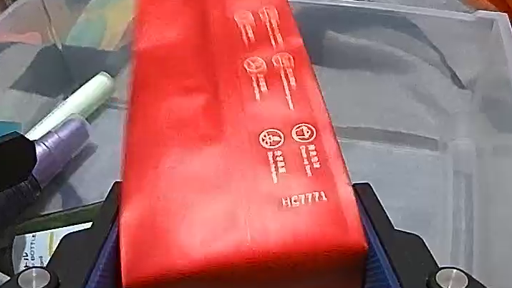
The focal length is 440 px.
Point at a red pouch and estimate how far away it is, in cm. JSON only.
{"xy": [239, 218], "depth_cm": 9.5}
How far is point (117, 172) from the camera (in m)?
0.224
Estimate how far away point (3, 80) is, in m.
0.228
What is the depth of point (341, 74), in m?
0.211
